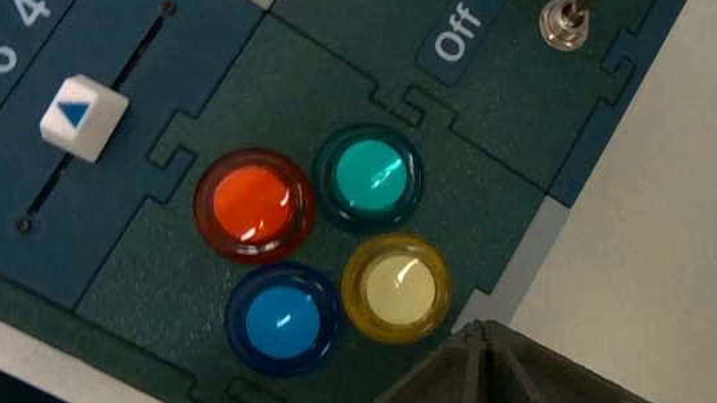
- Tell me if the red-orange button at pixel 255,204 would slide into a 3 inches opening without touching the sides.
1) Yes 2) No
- 1) Yes
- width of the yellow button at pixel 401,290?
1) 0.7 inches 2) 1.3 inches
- 2) 1.3 inches
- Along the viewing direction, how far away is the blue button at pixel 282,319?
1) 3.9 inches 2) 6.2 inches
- 2) 6.2 inches
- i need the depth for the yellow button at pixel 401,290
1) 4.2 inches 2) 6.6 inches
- 2) 6.6 inches
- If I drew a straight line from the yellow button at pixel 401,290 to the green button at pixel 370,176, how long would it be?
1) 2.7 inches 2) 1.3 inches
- 2) 1.3 inches
